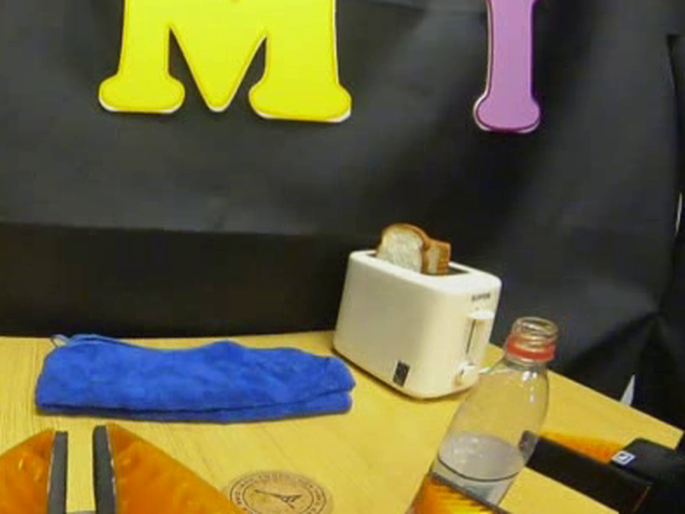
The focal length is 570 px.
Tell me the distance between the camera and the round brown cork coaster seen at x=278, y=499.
0.422 meters
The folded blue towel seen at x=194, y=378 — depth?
0.565 meters
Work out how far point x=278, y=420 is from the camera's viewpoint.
0.559 meters
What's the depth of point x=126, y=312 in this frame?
0.676 meters
